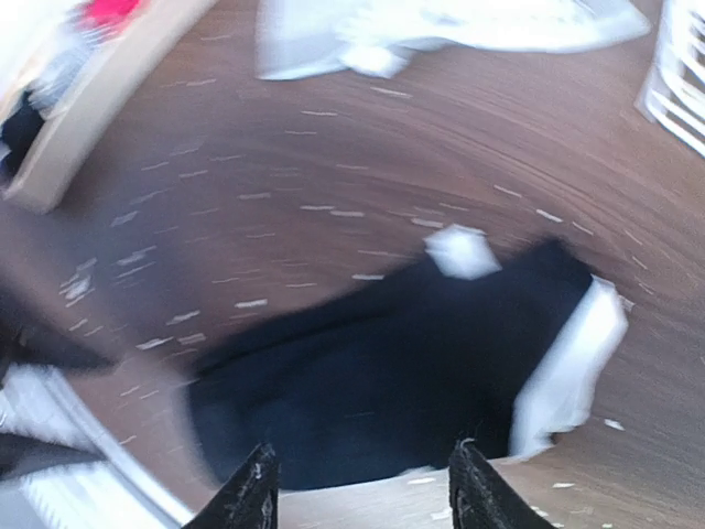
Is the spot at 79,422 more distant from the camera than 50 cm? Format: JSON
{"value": false}
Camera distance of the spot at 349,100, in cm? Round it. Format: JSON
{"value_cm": 24}
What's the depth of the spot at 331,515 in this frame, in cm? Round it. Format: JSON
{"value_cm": 18}
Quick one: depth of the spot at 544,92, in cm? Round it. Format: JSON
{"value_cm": 21}
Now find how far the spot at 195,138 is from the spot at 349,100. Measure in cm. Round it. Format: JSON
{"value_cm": 12}
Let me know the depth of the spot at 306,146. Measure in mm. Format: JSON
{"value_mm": 236}
